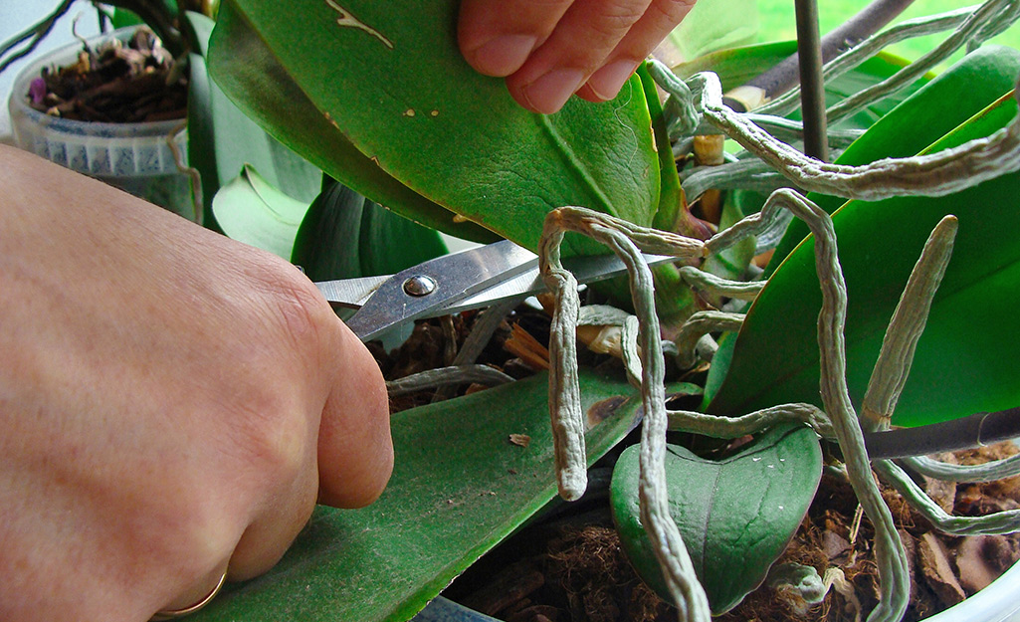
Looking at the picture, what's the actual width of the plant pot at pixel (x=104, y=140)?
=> The estimated width of the plant pot at pixel (x=104, y=140) is 0.109 meters.
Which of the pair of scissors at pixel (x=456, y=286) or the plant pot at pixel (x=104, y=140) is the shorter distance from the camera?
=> For the pair of scissors at pixel (x=456, y=286) versus the plant pot at pixel (x=104, y=140), closer to the camera is the pair of scissors.
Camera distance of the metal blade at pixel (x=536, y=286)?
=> From the viewpoint of this photo, the metal blade at pixel (x=536, y=286) is 0.292 meters away.
